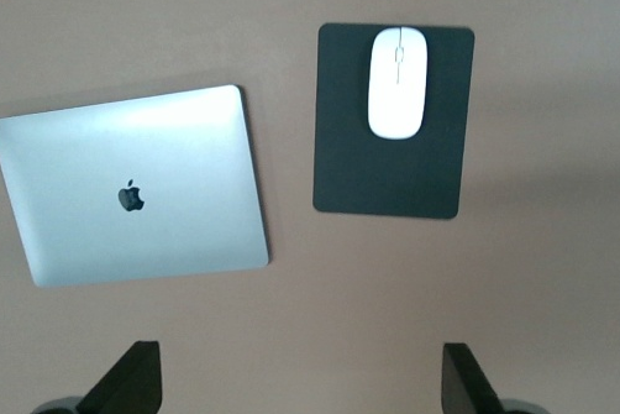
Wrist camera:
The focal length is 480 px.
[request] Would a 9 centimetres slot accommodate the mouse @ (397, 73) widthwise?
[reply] Yes
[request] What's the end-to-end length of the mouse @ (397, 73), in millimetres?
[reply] Around 116 millimetres long.
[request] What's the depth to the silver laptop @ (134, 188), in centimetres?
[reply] It's 56 centimetres away.
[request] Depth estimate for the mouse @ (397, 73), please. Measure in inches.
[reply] Close to 19 inches.
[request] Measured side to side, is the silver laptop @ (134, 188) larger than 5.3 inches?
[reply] Yes
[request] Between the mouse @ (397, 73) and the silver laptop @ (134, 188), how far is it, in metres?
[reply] Straight line: 0.33 metres.
